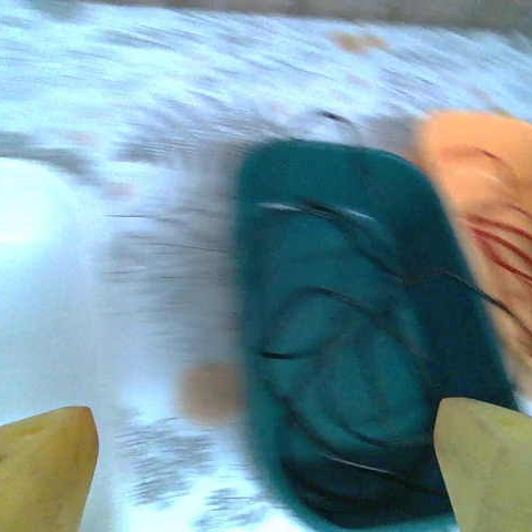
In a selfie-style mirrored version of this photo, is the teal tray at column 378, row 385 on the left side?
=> yes
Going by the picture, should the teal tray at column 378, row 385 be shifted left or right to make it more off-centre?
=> right
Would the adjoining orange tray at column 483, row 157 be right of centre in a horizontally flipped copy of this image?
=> no
